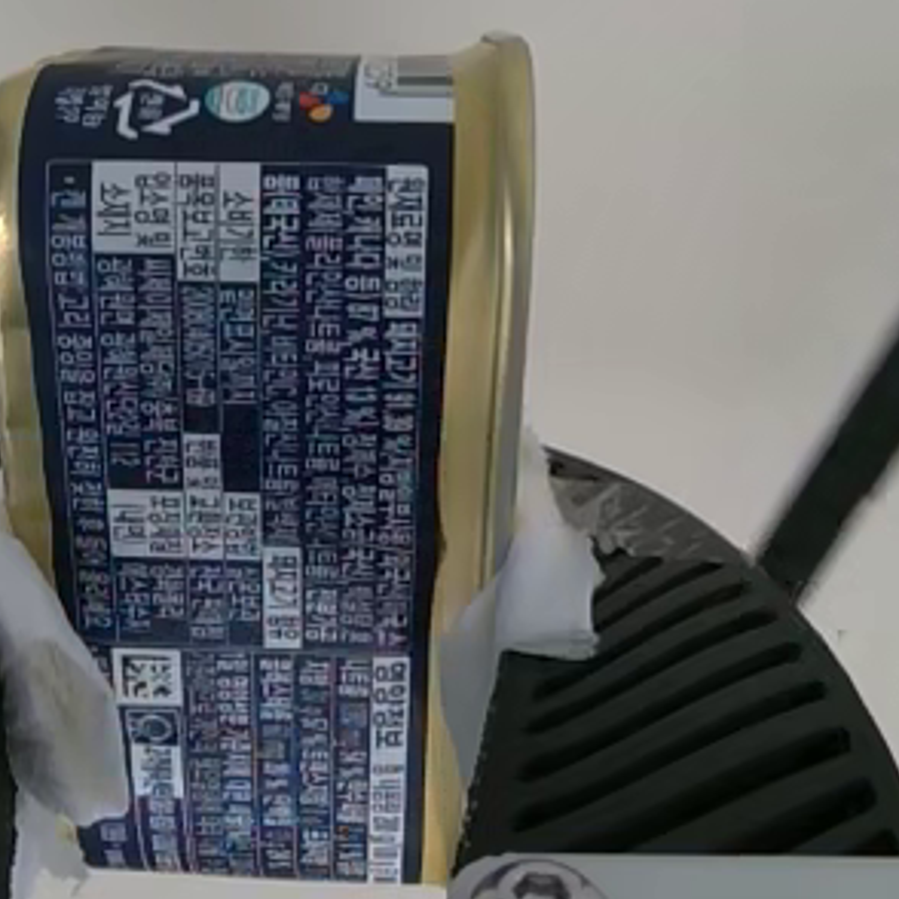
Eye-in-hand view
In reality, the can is 44 mm wide.
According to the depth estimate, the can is 97 mm from the camera.
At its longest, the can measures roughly 76 mm.
